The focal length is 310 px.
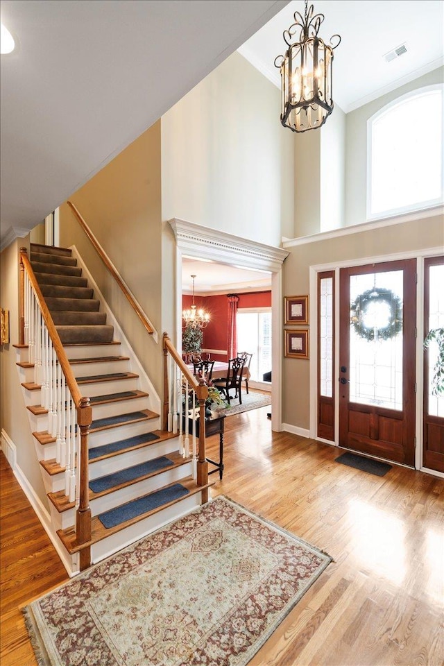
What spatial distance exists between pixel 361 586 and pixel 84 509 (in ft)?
6.07

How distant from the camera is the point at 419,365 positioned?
136 inches

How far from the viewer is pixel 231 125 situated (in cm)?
395

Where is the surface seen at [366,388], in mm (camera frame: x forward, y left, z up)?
(3906, -1832, -699)

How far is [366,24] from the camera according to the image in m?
3.75

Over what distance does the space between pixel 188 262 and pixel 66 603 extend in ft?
16.2

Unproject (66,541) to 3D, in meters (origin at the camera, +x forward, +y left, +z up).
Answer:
(2.06, 1.04, -1.39)

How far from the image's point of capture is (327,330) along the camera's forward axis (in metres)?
4.30

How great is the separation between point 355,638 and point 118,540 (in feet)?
5.21

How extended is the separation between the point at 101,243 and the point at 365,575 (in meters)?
4.56

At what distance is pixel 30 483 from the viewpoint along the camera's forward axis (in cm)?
293

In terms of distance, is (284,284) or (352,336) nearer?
(352,336)

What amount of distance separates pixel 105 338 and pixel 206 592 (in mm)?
2872

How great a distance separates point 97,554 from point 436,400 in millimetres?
3530

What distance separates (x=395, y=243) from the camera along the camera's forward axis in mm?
3629

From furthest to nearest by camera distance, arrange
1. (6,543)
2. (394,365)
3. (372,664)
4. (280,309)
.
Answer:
(280,309), (394,365), (6,543), (372,664)

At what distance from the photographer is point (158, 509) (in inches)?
96.9

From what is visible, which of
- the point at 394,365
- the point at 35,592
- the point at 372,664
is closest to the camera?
the point at 372,664

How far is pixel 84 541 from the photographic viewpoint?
81.1 inches

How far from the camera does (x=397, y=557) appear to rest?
2.20m

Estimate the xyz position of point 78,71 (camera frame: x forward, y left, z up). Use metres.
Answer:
(1.21, 0.56, 1.02)

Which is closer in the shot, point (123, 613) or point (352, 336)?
point (123, 613)
